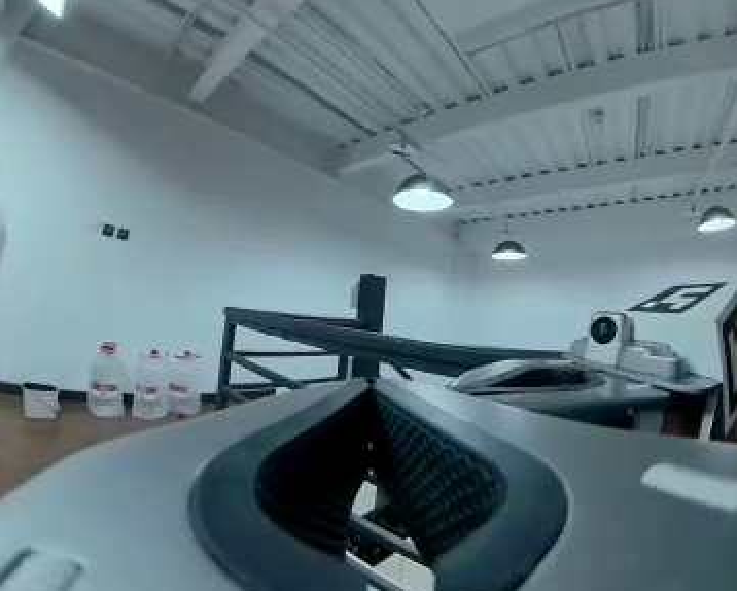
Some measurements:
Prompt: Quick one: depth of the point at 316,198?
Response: 3.586 m

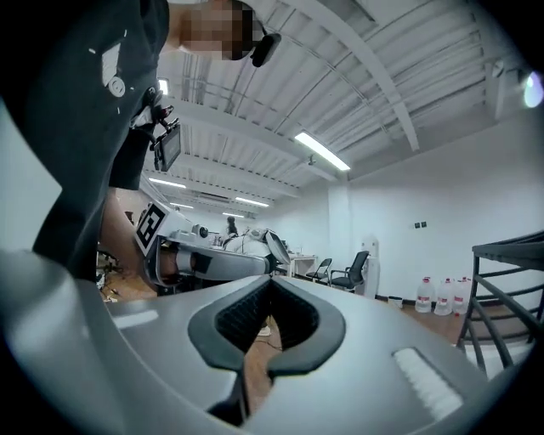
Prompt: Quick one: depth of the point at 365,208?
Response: 2.392 m

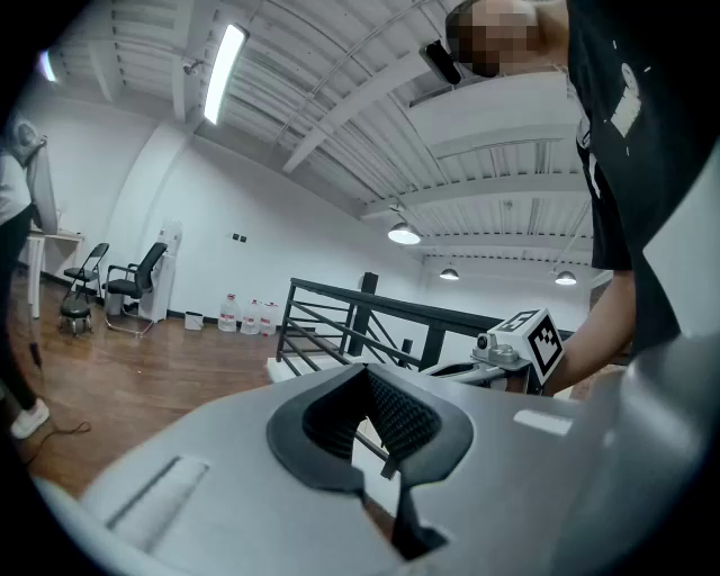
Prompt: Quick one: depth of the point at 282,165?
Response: 2.418 m

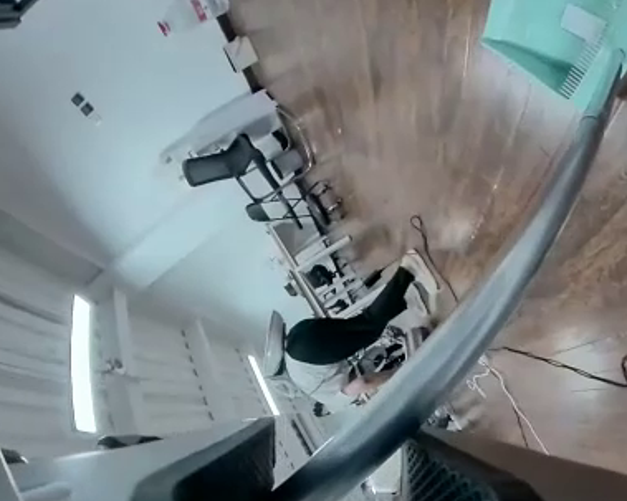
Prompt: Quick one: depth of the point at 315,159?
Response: 2.127 m

